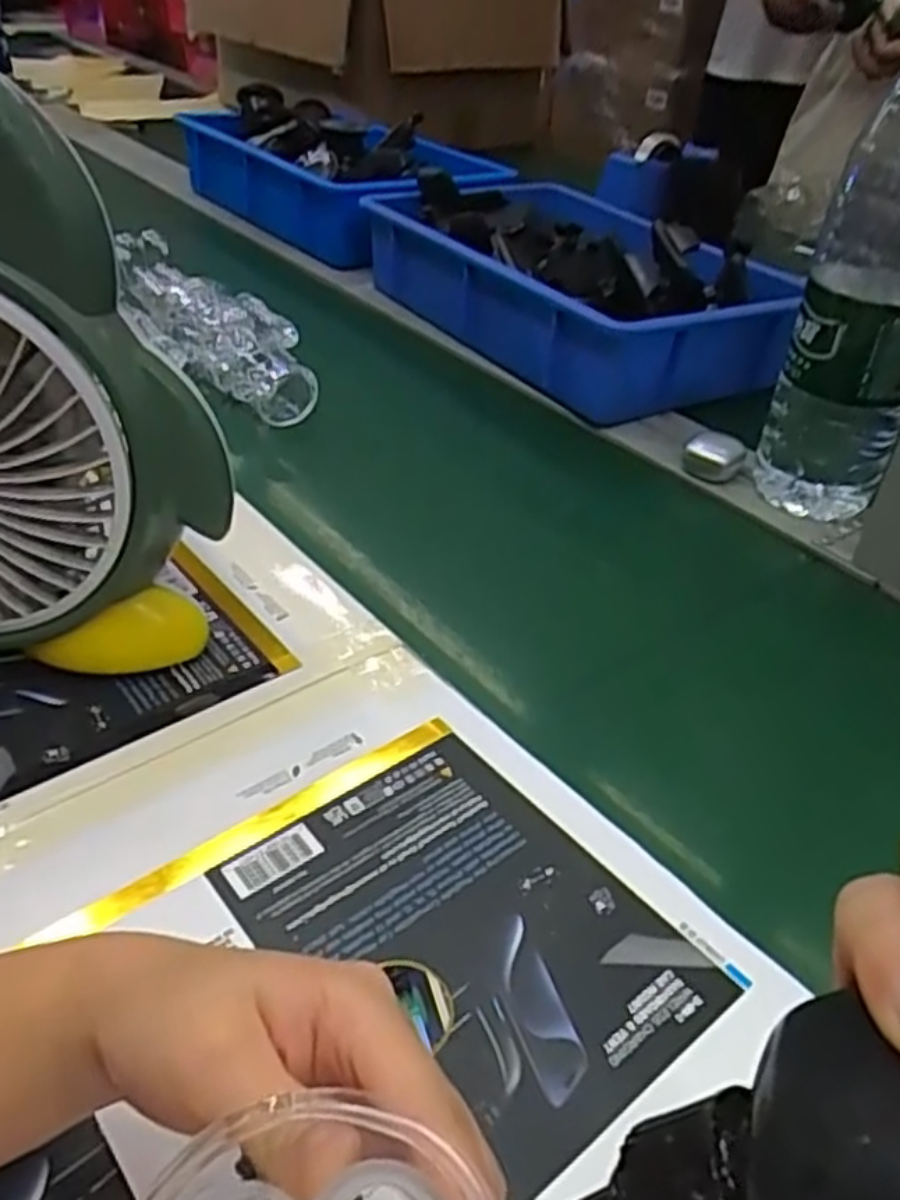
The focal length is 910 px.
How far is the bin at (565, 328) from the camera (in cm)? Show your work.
Edge pixels: (365, 209), (779, 373)
Physical size: about 43.3 cm
Apparent size = sqrt((779 - 365)^2 + (373 - 209)^2) = 445 px
Depth = focal length * physical size / apparent size = 910 * 43.3 / 445 = 88.5 cm
